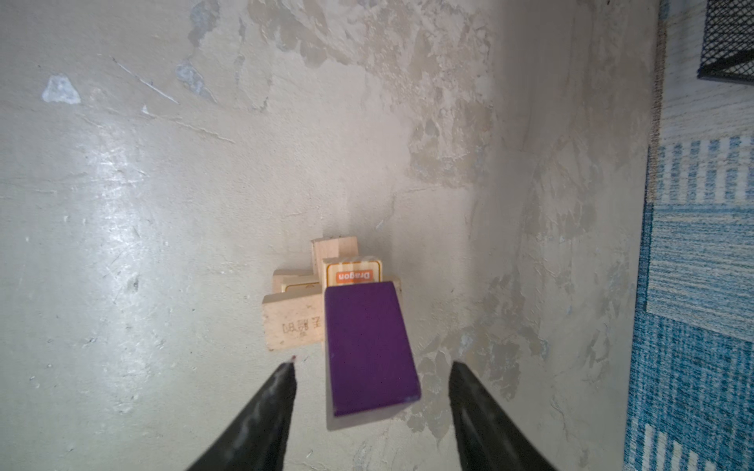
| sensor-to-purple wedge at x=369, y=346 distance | 0.092 meters. |
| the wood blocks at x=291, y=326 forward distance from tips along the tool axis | 0.040 meters. |
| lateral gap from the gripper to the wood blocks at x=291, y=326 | 0.040 meters left. |
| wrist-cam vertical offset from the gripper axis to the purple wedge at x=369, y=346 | 0.013 meters up. |
